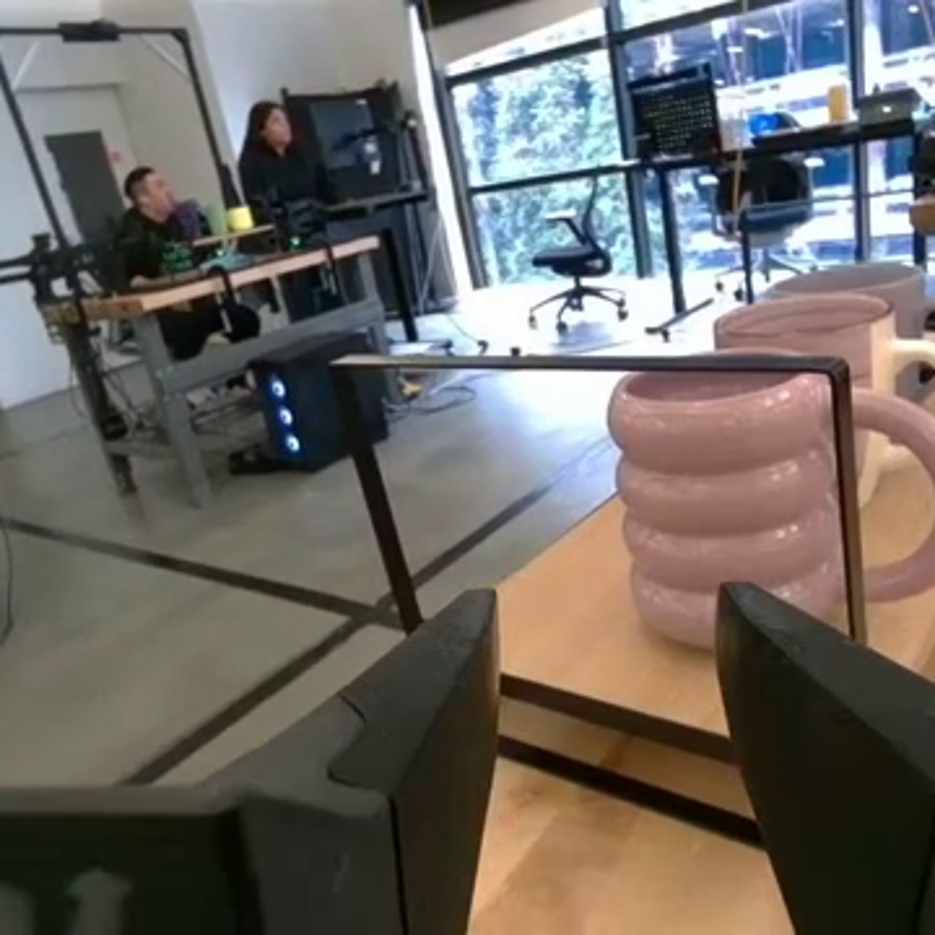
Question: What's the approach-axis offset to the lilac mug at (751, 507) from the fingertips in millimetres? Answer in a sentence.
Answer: In the gripper's forward direction, the gap from the tips to the lilac mug at (751, 507) measures 184 millimeters.

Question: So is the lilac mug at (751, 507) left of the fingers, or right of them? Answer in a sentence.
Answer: To line up with the lilac mug at (751, 507), the gripper must shift right.

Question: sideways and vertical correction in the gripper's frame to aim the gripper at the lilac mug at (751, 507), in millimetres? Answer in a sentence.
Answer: In the gripper frame, pointing the fingers straight at the lilac mug at (751, 507) calls for a shift of 71 millimeters right and 58 millimeters down.

